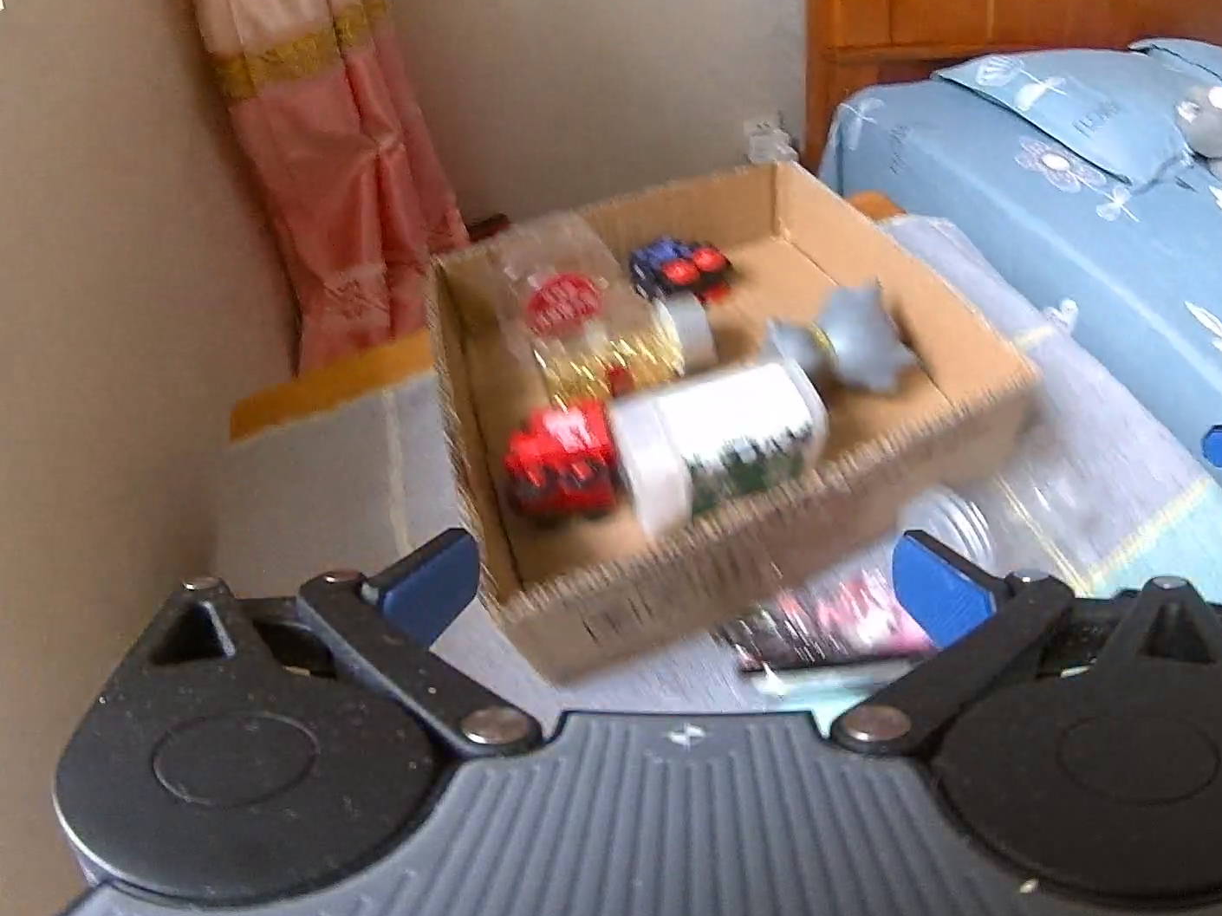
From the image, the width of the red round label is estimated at 4 centimetres.
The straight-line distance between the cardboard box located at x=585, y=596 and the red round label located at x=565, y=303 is 19 centimetres.
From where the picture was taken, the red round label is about 35 centimetres away.
